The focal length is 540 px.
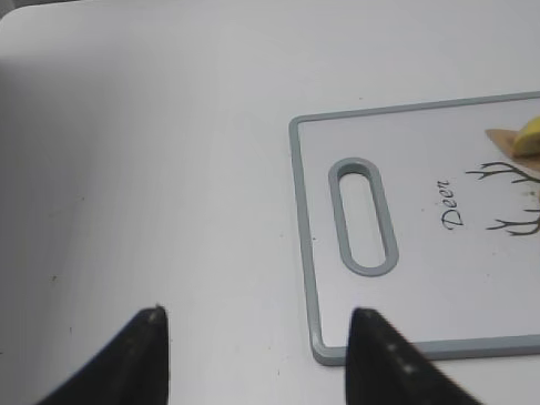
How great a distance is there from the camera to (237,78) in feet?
1.737

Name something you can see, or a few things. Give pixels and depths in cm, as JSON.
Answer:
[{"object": "bench", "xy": [112, 176], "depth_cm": 45.5}]

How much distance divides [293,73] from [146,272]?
0.247 metres

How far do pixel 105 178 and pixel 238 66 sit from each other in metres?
0.179

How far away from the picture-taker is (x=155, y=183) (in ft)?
1.466

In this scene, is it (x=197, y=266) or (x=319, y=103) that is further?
(x=319, y=103)

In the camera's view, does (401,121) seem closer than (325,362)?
No

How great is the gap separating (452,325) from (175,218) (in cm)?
21.3

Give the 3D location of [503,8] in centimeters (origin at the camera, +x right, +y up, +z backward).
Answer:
(23.6, 19.6, -56.7)

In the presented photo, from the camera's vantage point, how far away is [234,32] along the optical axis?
0.578m

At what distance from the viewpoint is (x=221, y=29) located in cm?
58.4

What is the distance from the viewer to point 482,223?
39.4 centimetres

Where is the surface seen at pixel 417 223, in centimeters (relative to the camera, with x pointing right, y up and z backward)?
(10.6, -1.5, -39.9)

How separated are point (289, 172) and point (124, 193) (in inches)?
5.38

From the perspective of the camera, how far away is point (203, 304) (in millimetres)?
373

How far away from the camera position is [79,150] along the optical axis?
47.8cm

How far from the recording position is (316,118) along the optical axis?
18.71 inches

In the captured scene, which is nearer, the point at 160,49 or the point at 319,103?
the point at 319,103
